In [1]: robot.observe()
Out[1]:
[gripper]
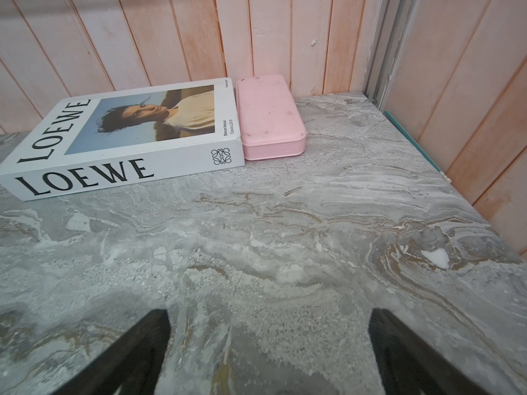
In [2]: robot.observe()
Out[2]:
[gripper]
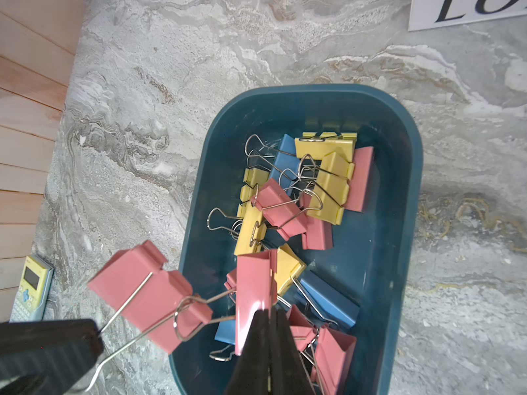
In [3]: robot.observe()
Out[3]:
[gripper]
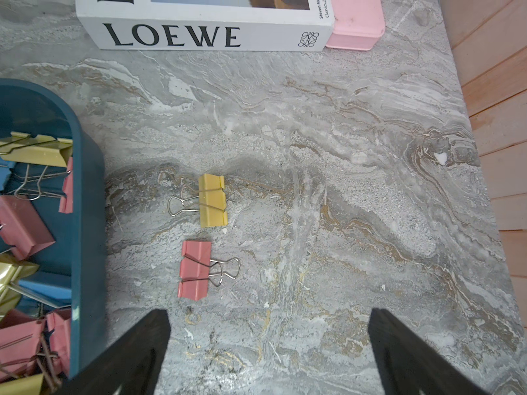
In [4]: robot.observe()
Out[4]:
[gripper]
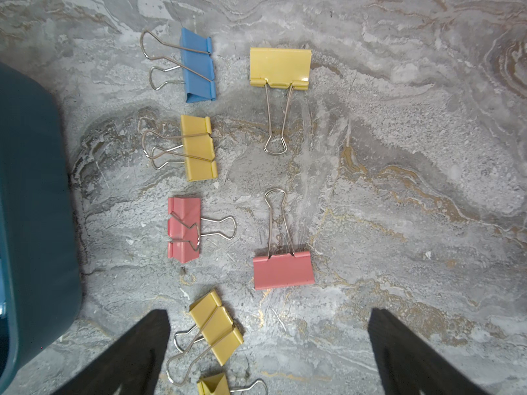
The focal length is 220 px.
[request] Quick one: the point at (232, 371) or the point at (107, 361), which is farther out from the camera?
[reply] The point at (232, 371)
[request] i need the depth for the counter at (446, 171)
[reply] About 19.2 cm
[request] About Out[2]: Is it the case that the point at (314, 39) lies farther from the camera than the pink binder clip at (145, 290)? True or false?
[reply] True
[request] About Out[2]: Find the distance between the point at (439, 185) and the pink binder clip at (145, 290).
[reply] About 21.3 cm
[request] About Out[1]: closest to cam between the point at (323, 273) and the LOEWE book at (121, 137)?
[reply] The point at (323, 273)
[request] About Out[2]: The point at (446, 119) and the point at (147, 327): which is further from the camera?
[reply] The point at (446, 119)
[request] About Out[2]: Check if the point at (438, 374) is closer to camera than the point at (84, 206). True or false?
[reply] True
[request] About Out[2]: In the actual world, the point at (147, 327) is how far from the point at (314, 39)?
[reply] About 27.3 cm
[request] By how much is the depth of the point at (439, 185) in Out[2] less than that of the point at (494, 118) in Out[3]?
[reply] 17.4 cm
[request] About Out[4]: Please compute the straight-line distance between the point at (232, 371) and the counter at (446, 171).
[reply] About 26.1 cm
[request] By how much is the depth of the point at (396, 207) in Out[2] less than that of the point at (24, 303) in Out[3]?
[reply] 5.1 cm
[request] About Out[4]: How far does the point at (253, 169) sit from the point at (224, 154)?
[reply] About 3.0 cm
